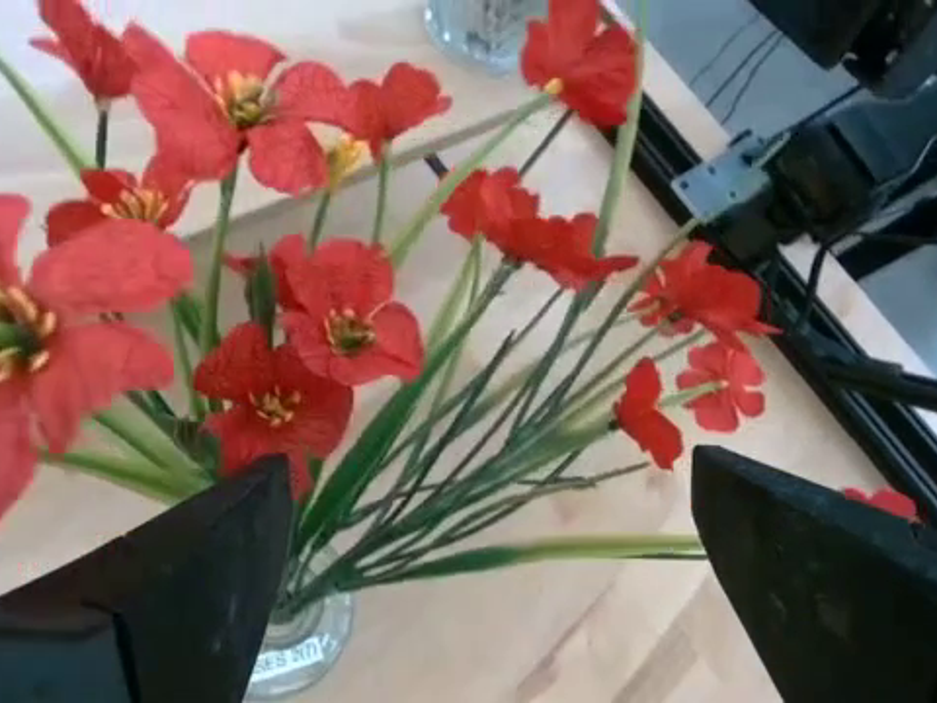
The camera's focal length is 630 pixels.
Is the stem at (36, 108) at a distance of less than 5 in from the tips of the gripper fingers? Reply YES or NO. NO
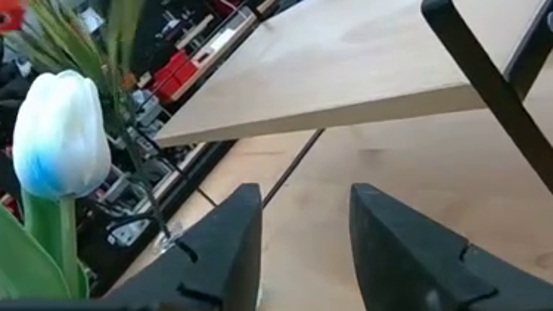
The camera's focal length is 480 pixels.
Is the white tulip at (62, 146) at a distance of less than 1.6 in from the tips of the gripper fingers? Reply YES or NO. NO
